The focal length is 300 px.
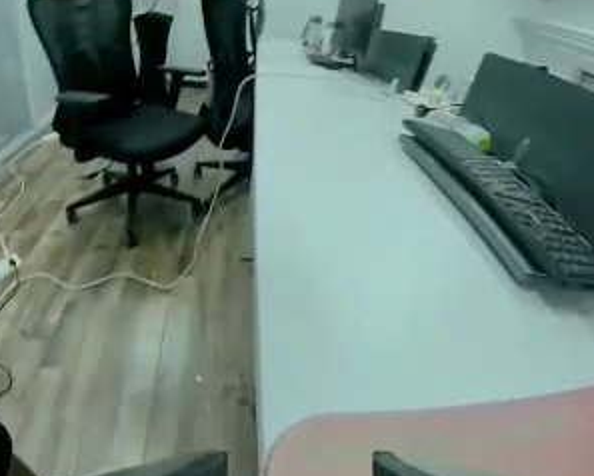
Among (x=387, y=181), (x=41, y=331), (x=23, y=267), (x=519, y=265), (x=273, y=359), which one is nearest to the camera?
(x=273, y=359)

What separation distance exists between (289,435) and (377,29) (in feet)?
5.833

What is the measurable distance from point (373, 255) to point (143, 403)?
0.860 m

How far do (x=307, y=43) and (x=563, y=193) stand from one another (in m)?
1.916

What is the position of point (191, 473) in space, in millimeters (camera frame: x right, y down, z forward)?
(-31, 65, 66)

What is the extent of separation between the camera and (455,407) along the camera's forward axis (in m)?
0.148

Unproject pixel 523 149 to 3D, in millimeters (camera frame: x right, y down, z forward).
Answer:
(484, -214, 575)

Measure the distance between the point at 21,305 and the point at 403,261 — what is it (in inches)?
52.75

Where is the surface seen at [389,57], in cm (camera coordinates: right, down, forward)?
(40.6, -83.7, 130.3)

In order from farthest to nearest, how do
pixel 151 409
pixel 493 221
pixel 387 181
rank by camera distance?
1. pixel 151 409
2. pixel 387 181
3. pixel 493 221

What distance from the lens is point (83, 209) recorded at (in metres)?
1.413

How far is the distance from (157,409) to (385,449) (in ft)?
2.850

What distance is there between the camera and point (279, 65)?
111.0 centimetres

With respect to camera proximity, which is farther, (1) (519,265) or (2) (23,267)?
(2) (23,267)

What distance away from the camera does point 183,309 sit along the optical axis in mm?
1058

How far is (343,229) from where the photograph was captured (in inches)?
10.78

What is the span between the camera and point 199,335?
983mm

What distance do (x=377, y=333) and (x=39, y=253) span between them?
1527mm

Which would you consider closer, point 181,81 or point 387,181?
point 387,181

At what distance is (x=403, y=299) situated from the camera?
216mm

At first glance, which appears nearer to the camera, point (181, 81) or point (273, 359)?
point (273, 359)

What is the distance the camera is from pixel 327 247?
0.808 ft

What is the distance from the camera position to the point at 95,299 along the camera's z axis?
3.308 feet
